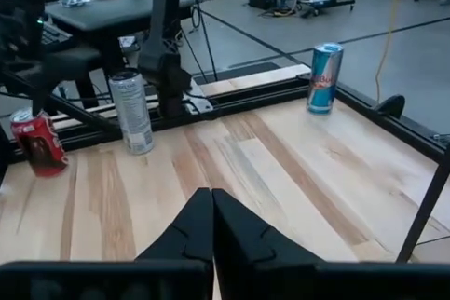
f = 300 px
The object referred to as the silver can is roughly 0.16 m long.
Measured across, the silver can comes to 0.06 m.
